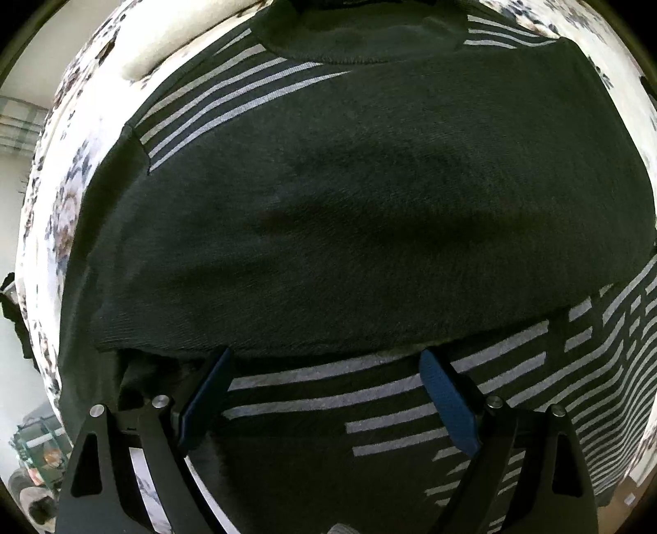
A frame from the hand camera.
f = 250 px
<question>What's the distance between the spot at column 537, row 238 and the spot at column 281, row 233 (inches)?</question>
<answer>About 7.0 inches.</answer>
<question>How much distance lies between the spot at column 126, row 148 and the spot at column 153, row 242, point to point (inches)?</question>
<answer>About 5.0 inches.</answer>
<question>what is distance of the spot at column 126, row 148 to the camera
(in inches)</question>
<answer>About 7.2 inches.</answer>
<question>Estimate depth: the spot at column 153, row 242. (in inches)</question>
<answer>About 7.1 inches.</answer>
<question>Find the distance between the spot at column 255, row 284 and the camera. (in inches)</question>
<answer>About 6.2 inches.</answer>
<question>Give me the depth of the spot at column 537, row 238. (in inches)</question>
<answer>About 4.9 inches.</answer>
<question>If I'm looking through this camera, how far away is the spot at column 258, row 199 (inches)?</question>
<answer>About 6.4 inches.</answer>
